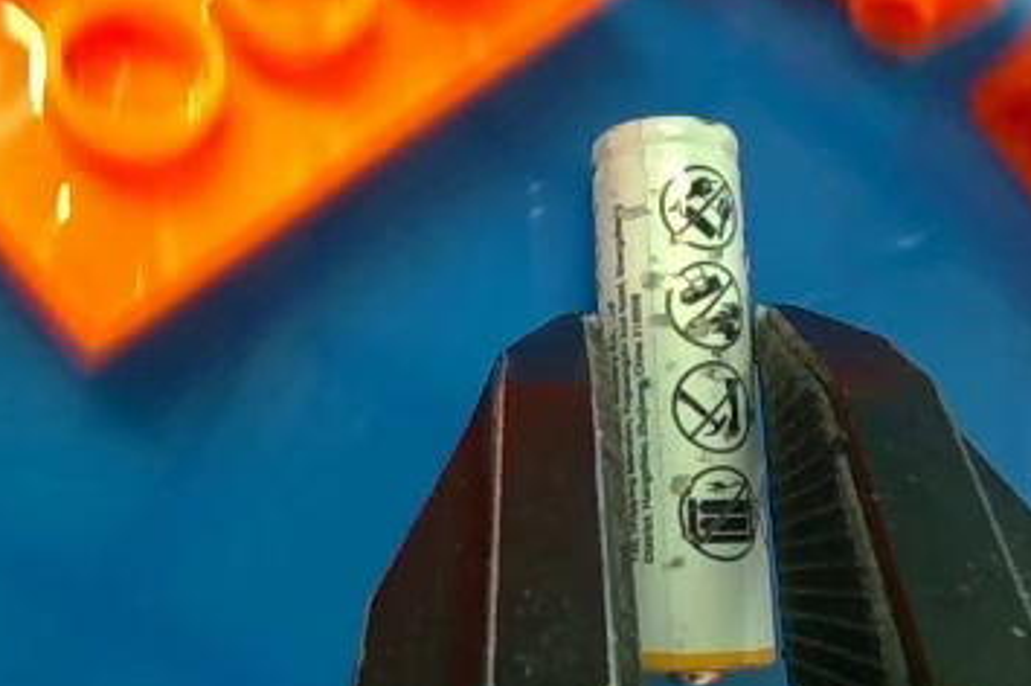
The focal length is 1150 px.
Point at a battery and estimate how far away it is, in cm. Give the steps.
Location: (663, 172)
Endpoints: (660, 117), (704, 673)
Apparent size = √((704 - 660)² + (673 - 117)²) = 558 px
True size ≈ 5.0 cm
Depth = focal length · true size / apparent size = 1150 · 5.0 / 558 = 10.3 cm
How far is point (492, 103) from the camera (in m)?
0.12
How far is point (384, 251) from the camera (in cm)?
10.8
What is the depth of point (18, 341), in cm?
9.5
